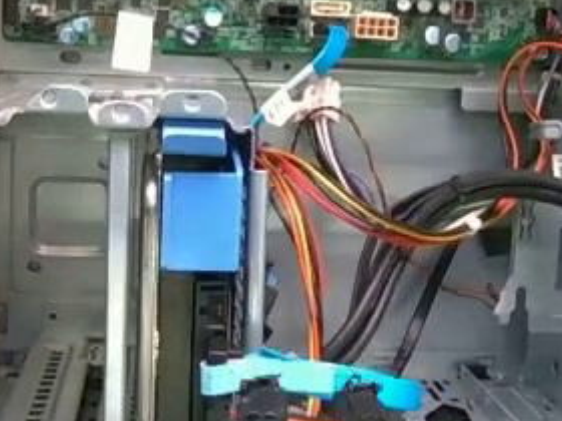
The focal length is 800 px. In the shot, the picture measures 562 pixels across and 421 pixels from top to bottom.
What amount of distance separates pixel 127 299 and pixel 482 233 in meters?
0.222

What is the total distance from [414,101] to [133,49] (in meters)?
0.145

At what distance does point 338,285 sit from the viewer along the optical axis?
0.377m

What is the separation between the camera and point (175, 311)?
0.220 meters

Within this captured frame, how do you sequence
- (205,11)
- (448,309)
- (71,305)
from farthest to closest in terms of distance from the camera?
(448,309)
(71,305)
(205,11)

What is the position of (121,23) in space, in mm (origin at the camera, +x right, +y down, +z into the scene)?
(-59, -69, 286)

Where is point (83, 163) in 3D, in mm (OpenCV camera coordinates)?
(-90, -22, 357)

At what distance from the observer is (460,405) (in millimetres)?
368

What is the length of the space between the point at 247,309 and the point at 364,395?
72mm

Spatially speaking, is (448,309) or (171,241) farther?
(448,309)

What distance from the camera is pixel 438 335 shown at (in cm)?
39.9

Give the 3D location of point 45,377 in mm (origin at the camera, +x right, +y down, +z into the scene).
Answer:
(-94, 67, 321)

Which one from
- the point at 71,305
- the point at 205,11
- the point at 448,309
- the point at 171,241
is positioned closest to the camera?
the point at 171,241

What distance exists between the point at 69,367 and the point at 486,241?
20.2 cm

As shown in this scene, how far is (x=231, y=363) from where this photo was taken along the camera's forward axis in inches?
8.42

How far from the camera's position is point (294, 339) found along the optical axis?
15.10 inches

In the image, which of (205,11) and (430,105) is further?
(430,105)

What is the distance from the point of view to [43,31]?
32.8cm

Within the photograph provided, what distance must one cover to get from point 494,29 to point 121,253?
223mm

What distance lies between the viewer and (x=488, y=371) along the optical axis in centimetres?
40.2

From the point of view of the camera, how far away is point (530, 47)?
0.342 m

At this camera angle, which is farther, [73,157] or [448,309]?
[448,309]

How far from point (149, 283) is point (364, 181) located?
15.0 centimetres
